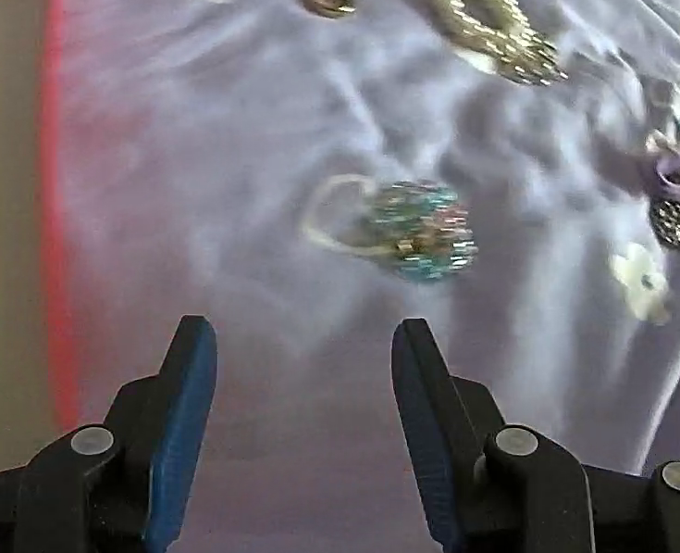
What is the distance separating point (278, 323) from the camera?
0.612 feet

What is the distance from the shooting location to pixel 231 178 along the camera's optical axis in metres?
0.21

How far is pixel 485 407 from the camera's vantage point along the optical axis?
0.307ft

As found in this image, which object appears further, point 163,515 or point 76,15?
point 76,15

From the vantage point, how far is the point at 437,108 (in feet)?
0.84

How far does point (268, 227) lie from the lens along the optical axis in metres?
0.20

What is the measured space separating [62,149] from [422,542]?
184 mm

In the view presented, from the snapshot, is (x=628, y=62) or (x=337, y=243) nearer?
(x=337, y=243)

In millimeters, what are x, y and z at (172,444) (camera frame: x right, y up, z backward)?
(-25, -26, -83)

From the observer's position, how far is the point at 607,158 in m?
0.27

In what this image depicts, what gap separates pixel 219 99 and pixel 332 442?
144mm

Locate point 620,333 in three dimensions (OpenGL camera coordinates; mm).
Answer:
(114, -27, -213)

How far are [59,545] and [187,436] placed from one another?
0.106 ft

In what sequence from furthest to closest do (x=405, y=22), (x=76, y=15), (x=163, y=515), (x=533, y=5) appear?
(x=533, y=5) → (x=405, y=22) → (x=76, y=15) → (x=163, y=515)

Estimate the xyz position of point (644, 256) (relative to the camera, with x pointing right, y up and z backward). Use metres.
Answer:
(0.143, 0.005, -0.242)

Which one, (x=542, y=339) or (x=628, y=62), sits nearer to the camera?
(x=542, y=339)

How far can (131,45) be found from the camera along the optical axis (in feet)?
0.74

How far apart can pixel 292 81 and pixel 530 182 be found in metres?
0.12

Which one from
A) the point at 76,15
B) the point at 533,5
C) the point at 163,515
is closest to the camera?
the point at 163,515

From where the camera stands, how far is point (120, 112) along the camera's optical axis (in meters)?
0.21

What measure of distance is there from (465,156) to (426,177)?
1.00 inches

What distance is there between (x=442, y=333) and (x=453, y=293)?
0.060ft

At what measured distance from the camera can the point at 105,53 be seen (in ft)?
0.73
